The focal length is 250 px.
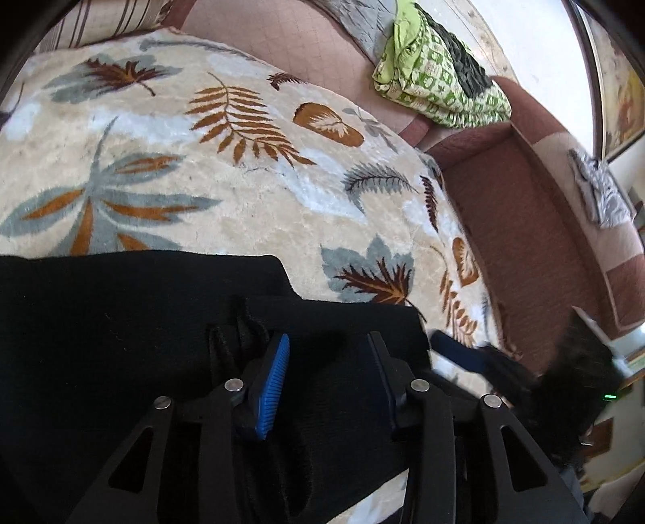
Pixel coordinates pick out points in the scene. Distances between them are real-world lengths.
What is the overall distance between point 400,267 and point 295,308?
0.174 meters

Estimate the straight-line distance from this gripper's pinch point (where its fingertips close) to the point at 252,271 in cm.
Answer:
5.6

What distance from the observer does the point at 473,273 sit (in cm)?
47.9

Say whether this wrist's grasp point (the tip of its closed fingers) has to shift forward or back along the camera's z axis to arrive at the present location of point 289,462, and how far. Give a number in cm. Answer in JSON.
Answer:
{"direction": "back", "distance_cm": 3.3}

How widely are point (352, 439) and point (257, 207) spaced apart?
0.167 metres

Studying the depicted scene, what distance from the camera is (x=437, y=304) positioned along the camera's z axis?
0.308m

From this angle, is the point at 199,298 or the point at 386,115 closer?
the point at 199,298

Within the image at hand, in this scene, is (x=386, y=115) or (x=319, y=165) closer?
(x=319, y=165)

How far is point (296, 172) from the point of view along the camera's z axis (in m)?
0.226

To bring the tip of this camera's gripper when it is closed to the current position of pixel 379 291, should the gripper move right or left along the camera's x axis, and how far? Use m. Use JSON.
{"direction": "right", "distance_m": 0.053}

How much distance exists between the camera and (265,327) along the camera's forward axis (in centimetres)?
12.8

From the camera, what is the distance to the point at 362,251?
0.242 m

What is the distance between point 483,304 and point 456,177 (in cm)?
46.8

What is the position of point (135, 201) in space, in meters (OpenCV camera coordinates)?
(-0.115, -0.042, 0.118)

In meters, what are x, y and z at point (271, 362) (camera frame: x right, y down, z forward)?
(-0.021, 0.037, 0.096)

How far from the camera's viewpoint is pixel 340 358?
14.0 centimetres

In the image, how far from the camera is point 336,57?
42.0 centimetres

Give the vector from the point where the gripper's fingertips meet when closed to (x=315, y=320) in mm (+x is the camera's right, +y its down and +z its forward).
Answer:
(-5, -5, 15)

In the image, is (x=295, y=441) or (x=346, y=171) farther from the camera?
(x=346, y=171)

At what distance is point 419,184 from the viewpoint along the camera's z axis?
1.531 ft

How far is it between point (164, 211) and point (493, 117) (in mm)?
845

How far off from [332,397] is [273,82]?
0.405 m

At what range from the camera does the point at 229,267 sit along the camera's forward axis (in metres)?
0.137

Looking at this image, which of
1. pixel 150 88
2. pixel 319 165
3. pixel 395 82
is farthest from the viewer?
pixel 395 82

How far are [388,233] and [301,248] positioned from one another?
0.465 feet

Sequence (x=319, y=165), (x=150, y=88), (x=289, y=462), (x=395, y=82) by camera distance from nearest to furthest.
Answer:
1. (x=289, y=462)
2. (x=150, y=88)
3. (x=319, y=165)
4. (x=395, y=82)

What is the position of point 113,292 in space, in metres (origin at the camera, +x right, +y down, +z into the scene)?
(-0.099, 0.010, 0.087)
